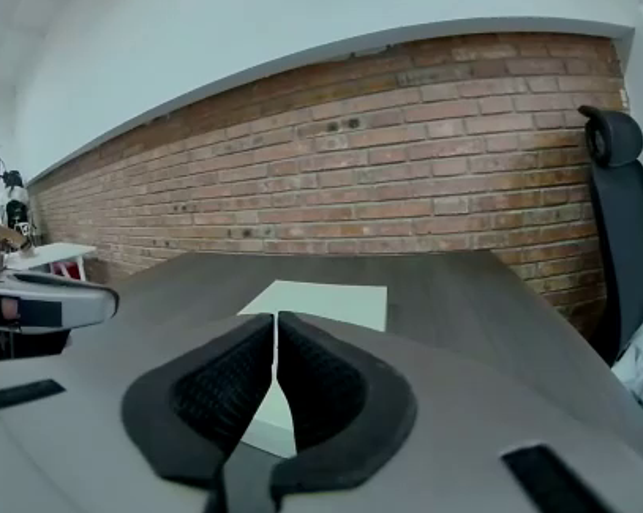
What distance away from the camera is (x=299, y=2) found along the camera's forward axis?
1.534ft

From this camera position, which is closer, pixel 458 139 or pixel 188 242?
pixel 458 139

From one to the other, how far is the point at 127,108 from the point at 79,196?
113.5 cm

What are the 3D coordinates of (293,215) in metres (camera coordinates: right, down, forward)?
(-0.102, -0.147, 0.853)

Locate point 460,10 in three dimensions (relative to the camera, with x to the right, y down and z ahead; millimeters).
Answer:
(421, -617, 394)

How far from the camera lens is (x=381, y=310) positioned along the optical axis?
40.8 cm

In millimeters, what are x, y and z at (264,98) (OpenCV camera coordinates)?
(-198, -577, 729)

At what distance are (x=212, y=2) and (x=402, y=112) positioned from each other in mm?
832

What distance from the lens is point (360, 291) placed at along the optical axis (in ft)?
1.567

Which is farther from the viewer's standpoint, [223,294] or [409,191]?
[409,191]

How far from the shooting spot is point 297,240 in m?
0.880

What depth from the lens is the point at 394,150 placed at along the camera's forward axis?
0.700 m

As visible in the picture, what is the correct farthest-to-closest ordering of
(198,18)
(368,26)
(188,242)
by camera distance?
1. (188,242)
2. (198,18)
3. (368,26)

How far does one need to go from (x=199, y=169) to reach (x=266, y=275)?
57.5 cm

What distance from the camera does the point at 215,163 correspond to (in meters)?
0.865

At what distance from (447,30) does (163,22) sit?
1.133 m

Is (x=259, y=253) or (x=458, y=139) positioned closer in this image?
(x=458, y=139)

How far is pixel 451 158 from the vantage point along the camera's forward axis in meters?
0.668

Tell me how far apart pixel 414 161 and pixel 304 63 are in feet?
1.586

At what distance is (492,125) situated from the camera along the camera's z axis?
23.69 inches

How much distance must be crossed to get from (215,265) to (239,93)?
0.681 meters

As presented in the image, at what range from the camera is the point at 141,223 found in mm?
1098

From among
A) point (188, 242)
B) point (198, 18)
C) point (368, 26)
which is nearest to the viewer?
point (368, 26)
